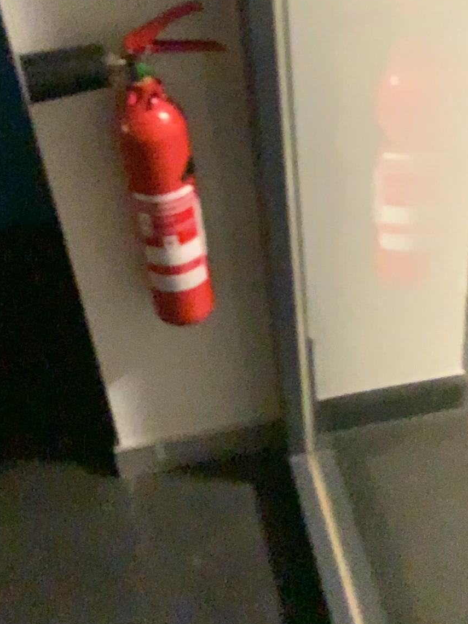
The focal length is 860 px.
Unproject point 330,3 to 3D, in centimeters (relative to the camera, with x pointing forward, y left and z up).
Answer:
(120, -14, 44)

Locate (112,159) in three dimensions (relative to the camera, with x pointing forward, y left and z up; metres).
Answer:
(1.25, 0.18, 0.22)

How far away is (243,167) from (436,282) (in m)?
0.48

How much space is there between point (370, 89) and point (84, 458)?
0.96 m

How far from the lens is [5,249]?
2371mm

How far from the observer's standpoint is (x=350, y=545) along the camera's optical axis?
154cm

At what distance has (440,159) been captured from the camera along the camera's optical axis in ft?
4.65

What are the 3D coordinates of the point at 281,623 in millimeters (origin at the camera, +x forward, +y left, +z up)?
(1502, -79, -517)

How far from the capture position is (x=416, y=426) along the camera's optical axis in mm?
1818

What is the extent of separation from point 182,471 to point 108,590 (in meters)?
0.28

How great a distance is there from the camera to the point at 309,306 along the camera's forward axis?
1.48m

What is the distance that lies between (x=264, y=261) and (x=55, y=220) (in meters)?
0.36

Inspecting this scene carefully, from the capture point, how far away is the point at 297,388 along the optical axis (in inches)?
60.9

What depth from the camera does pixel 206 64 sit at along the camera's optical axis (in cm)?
122

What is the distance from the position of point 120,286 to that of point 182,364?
22cm

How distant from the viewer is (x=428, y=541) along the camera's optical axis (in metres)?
1.57

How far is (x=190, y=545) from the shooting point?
5.34 ft

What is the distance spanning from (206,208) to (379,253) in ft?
1.09
